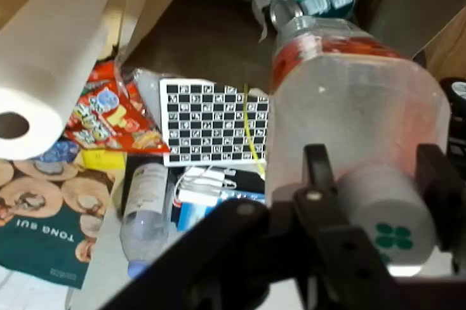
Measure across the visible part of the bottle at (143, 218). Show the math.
Real size ≈ 8.2 cm
Opposite edges: (123, 215), (170, 224)
Apparent size = √((170 − 123)² + (224 − 215)²) = 48 px
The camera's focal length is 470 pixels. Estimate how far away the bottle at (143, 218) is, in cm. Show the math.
Depth = focal length × real size / apparent size = 470 × 8.2 / 48 = 80.3 cm
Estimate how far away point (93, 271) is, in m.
0.868
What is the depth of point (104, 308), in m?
0.086
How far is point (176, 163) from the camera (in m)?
0.890
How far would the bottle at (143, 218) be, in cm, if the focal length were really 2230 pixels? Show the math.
Depth = focal length × real size / apparent size = 2230 × 8.2 / 48 = 381.0 cm
